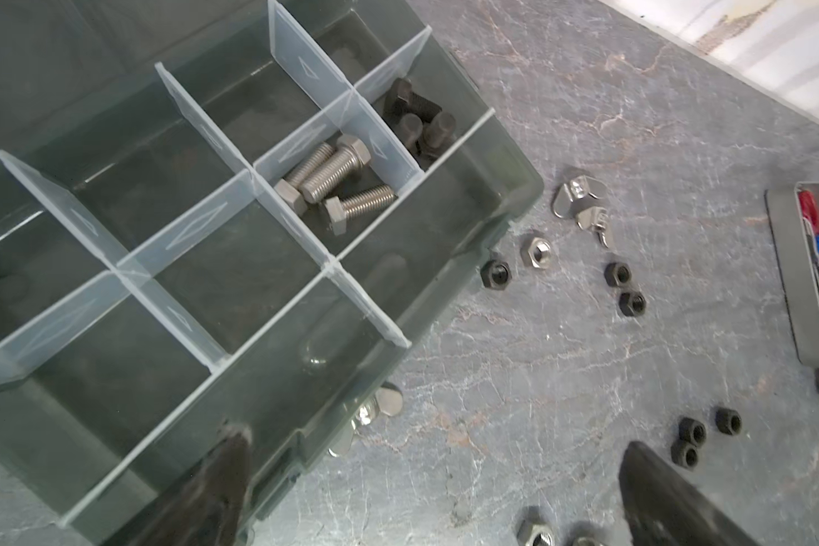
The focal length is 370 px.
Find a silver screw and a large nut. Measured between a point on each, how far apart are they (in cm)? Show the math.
Silver screw: pixel (352, 156), depth: about 24.6 cm
Large nut: pixel (534, 534), depth: about 26.9 cm
Difference across the image: about 28.0 cm
Depth difference = 26.9 - 24.6 = 2.3 cm
Distance = sqrt(difference across the image^2 + depth difference^2) = sqrt(28.0^2 + 2.3^2) = 28.1 cm
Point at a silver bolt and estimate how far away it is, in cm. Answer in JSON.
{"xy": [374, 200], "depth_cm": 25.6}
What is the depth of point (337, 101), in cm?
21.2
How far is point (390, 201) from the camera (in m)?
0.266
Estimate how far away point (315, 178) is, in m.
0.231
